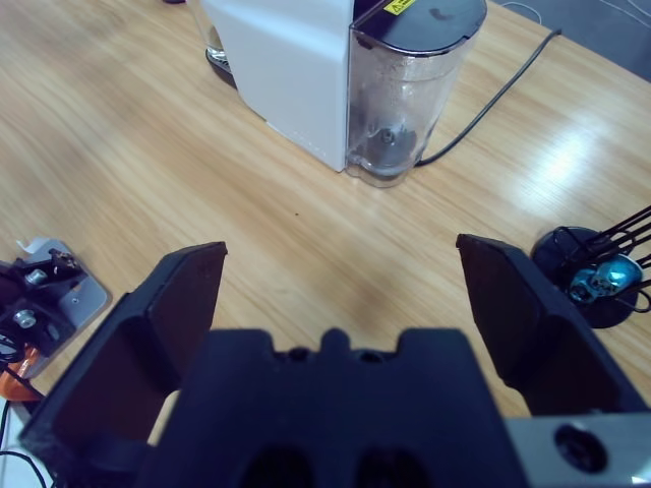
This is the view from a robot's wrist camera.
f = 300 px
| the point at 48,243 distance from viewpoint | 32.7 cm |
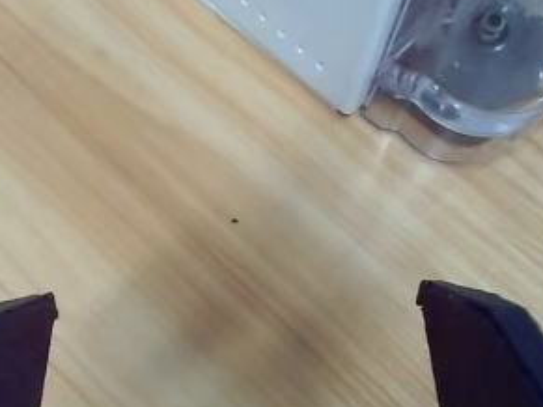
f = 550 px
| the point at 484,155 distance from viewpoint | 27.5 cm |
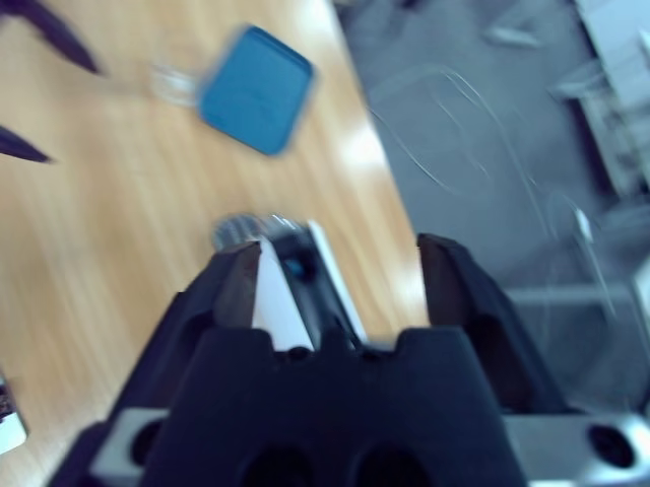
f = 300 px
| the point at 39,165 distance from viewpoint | 39.4 cm |
